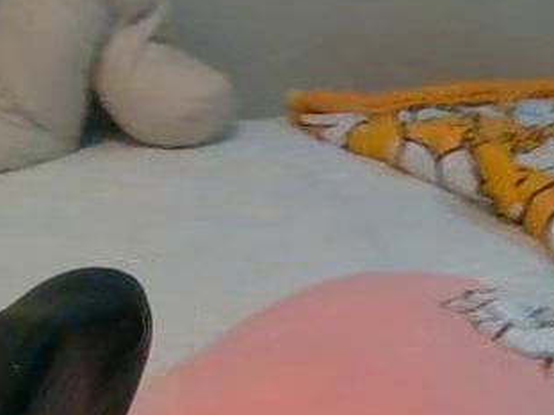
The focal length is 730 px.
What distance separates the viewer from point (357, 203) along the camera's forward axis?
2.699 ft

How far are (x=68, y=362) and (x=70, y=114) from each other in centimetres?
96.9

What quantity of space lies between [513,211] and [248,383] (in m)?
0.530

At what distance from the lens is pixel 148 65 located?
0.994 metres

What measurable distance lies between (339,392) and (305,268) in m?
0.427

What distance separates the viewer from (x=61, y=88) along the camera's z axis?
0.979 m

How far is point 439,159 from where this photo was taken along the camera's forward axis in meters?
0.858

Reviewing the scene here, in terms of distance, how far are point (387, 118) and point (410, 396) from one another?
2.576 feet

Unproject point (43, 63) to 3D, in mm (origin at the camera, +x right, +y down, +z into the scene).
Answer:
(-300, -185, 962)

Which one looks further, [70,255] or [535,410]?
[70,255]

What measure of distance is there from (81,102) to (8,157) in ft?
0.411

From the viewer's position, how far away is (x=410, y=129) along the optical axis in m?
0.935

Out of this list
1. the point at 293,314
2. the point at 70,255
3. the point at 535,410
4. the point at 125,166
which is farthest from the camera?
the point at 125,166

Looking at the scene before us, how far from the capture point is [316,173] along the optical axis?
2.991ft

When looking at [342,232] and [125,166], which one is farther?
[125,166]

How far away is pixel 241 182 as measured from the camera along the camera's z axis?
89.2 centimetres

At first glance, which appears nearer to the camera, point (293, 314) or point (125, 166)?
point (293, 314)

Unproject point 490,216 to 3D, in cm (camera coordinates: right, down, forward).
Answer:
(23.0, 1.0, 76.8)

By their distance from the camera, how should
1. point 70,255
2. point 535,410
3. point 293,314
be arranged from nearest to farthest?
point 535,410, point 293,314, point 70,255

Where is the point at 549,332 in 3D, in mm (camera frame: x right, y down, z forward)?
(121, 55, 314)

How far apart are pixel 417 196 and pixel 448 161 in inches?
2.32

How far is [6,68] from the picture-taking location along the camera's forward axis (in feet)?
3.162

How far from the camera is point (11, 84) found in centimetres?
96.2
